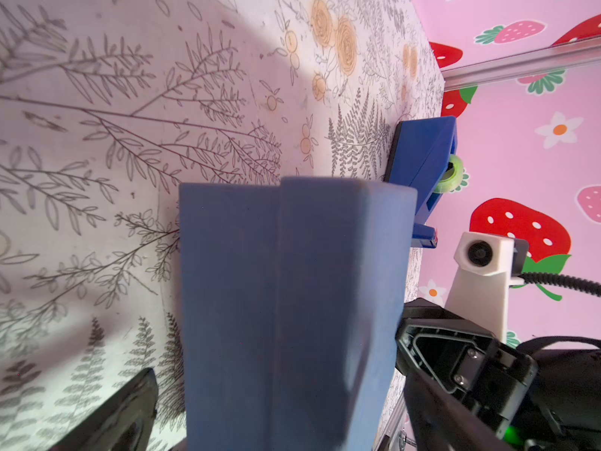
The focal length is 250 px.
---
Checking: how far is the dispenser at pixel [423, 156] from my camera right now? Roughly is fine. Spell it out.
Thirty-three centimetres

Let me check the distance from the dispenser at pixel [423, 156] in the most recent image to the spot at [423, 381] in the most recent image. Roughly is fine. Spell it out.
Twenty-nine centimetres

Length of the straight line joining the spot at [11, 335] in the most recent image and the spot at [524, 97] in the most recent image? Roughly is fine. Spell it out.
Eighty centimetres

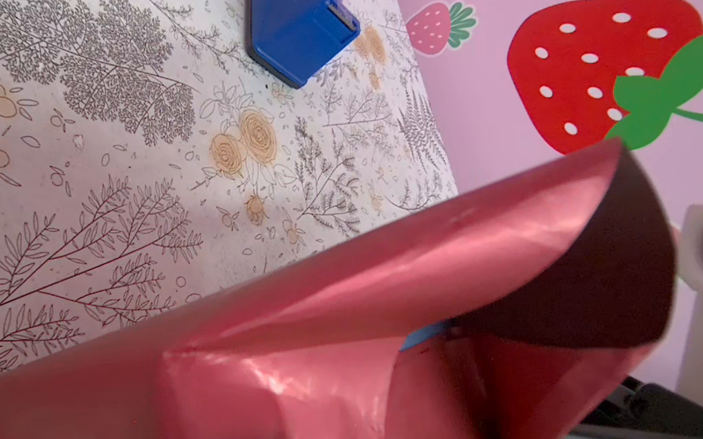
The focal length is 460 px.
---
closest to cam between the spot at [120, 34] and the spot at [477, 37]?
The spot at [120, 34]

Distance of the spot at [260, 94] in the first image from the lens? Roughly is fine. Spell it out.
Fifteen centimetres

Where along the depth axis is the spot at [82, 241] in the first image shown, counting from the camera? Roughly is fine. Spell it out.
Nine centimetres

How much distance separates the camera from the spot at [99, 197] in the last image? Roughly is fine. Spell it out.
Twenty-one centimetres

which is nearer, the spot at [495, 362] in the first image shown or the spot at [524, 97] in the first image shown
The spot at [495, 362] in the first image shown

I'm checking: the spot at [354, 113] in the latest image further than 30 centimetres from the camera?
Yep

